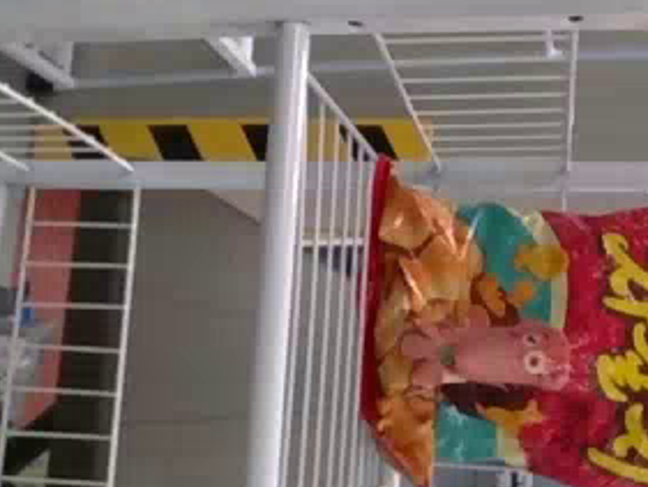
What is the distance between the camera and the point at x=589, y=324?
roughly 0.476 metres
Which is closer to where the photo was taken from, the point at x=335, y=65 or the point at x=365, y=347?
the point at x=365, y=347
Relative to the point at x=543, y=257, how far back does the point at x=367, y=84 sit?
roughly 1.199 metres
